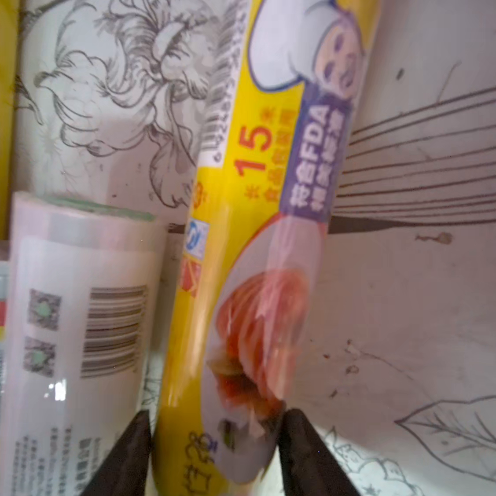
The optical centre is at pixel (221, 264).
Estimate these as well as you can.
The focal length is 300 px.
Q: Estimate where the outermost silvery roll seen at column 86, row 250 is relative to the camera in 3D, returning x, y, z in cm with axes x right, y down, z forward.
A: [-3.7, -0.2, 8.3]
